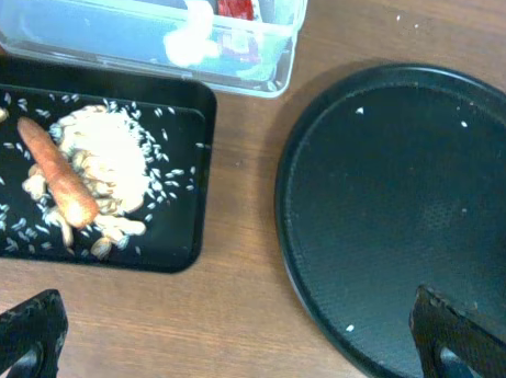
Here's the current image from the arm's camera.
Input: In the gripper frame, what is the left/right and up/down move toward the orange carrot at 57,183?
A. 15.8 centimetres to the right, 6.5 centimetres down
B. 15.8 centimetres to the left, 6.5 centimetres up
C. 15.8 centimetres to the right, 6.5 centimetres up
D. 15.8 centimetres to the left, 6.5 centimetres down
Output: D.
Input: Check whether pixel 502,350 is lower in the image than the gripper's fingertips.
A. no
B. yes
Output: B.
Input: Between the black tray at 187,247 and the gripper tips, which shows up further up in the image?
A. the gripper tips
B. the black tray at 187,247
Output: B.
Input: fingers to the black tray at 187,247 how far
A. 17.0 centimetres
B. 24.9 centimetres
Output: B.
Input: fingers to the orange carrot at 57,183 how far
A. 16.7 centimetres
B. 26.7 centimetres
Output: B.
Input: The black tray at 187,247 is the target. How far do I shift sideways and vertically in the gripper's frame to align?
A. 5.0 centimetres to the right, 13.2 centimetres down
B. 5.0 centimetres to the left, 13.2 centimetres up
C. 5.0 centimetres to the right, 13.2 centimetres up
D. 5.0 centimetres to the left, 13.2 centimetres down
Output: D.
